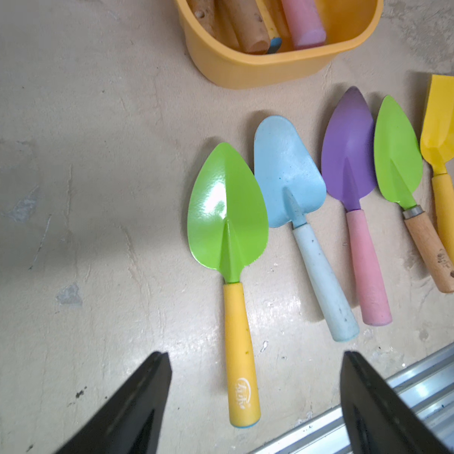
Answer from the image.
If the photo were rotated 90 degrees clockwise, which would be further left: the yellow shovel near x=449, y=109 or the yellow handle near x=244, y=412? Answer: The yellow handle.
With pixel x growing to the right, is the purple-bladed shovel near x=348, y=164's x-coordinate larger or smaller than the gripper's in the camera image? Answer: Larger.
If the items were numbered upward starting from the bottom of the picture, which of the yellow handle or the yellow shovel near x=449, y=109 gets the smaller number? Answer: The yellow handle.
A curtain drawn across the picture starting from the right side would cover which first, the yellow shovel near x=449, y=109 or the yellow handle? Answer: The yellow shovel.
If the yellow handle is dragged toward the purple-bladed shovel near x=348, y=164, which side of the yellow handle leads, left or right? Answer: Right.
